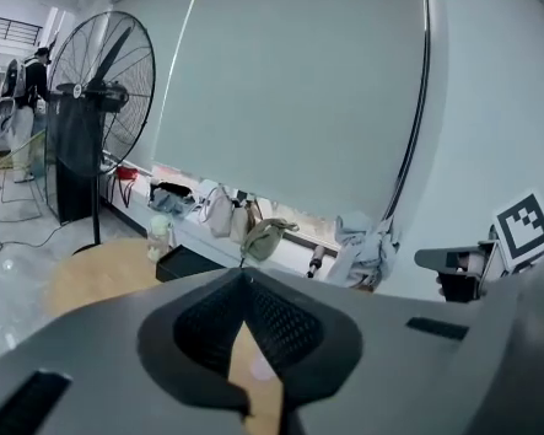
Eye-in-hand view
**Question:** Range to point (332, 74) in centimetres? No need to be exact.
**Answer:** 85 centimetres

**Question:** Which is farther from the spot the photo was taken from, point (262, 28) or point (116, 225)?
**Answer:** point (116, 225)

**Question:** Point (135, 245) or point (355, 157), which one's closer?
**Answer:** point (135, 245)

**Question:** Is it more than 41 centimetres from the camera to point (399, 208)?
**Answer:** yes

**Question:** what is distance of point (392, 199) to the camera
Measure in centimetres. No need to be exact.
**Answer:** 101 centimetres

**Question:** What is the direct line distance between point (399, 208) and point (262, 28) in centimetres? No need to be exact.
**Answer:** 137 centimetres

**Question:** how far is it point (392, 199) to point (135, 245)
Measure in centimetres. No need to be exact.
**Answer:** 133 centimetres

